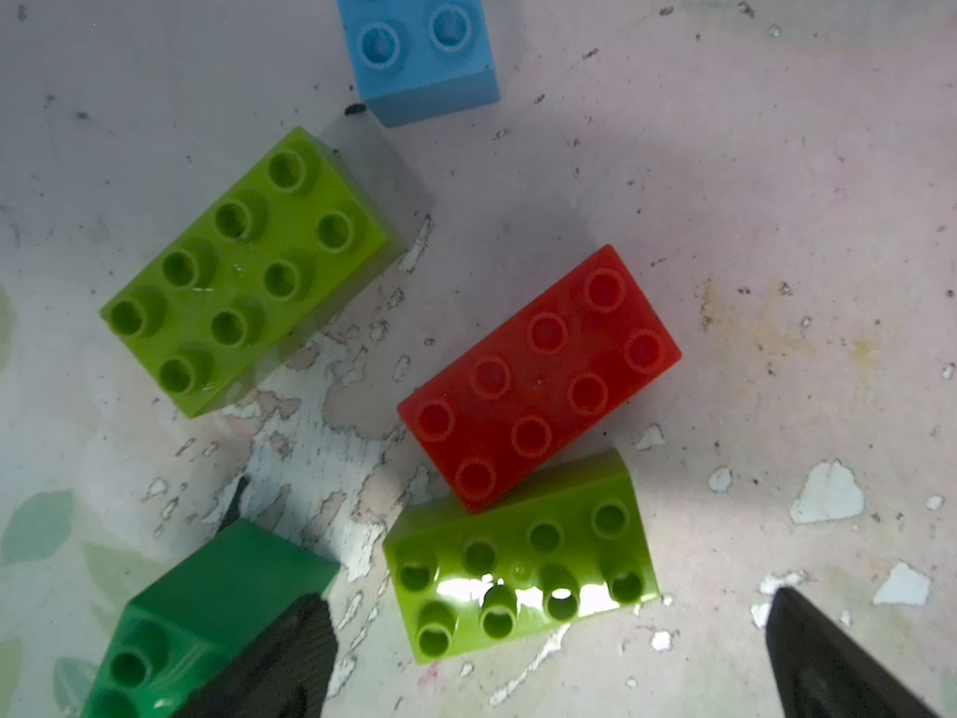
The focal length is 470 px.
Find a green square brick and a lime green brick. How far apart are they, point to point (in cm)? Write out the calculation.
Green square brick: pixel (192, 619), depth ≈ 10.1 cm
Lime green brick: pixel (291, 242), depth ≈ 11.0 cm
Offset in the image plane ≈ 7.8 cm
Depth offset = 11.0 − 10.1 = 0.9 cm
Total distance = √(offset in the image plane² + depth offset²) = √(7.8² + 0.9²) = 7.9 cm
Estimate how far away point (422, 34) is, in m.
0.108
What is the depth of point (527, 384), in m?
0.114
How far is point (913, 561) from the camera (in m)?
0.137
